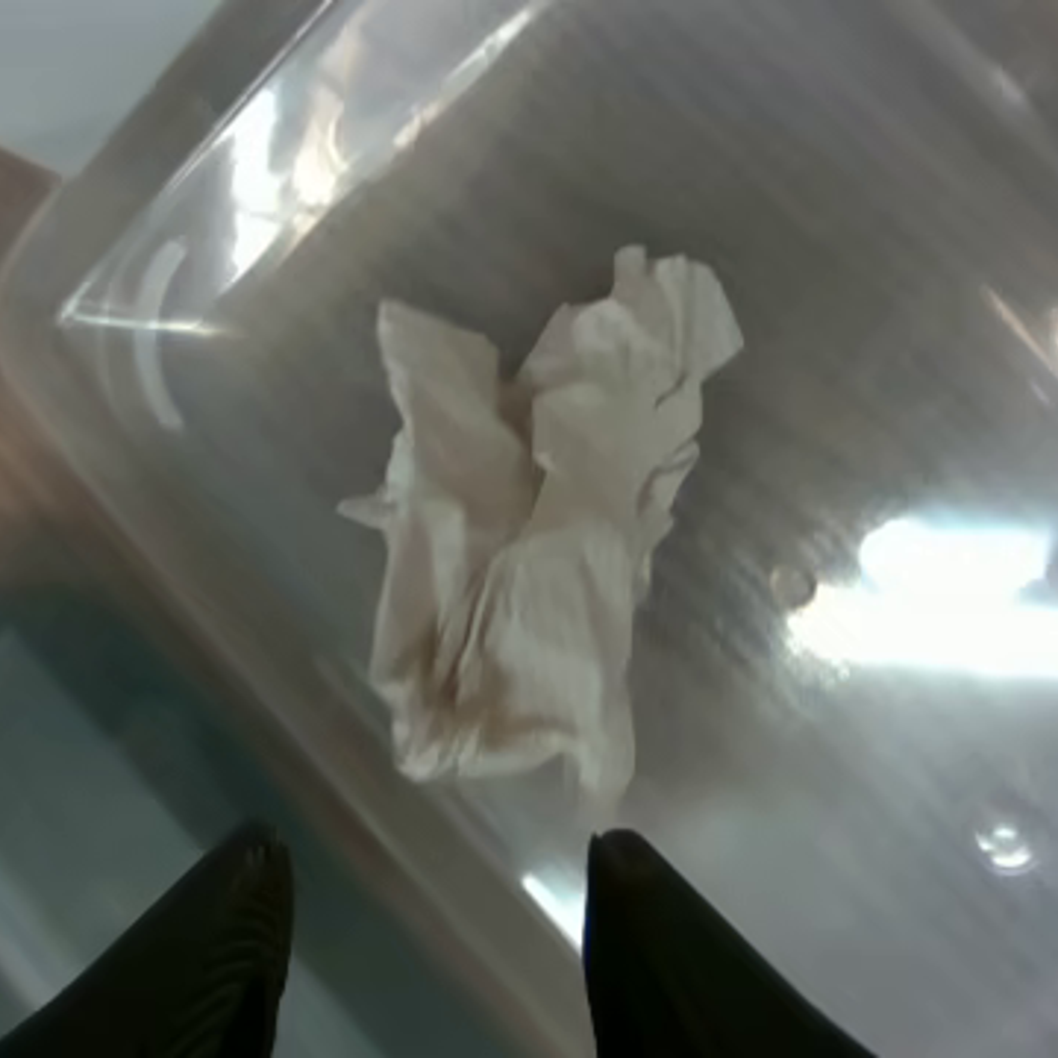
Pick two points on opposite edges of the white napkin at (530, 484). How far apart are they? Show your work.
Real size: about 7.6 cm
Endpoints: (474, 774), (565, 306)
Apparent size = sqrt((565 - 474)^2 + (774 - 306)^2) = 477 px
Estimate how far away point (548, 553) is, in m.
0.136
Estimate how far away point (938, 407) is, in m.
0.176
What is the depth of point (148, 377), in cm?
20.8
